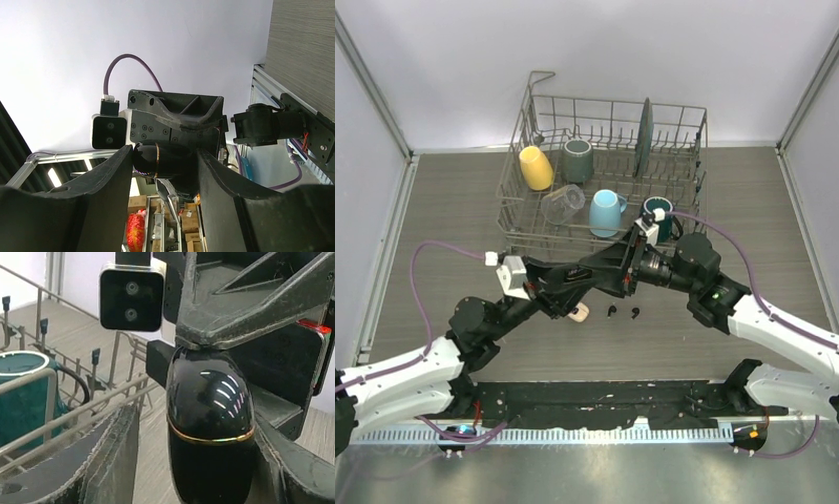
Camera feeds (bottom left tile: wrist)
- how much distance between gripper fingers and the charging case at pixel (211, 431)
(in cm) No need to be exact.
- 5 centimeters
